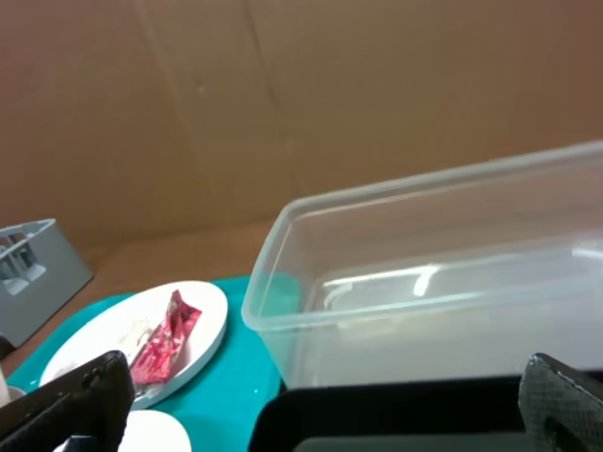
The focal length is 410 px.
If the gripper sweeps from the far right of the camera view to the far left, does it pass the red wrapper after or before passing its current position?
after
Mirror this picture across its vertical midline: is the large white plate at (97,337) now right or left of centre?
right
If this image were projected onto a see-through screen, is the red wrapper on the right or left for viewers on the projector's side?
left
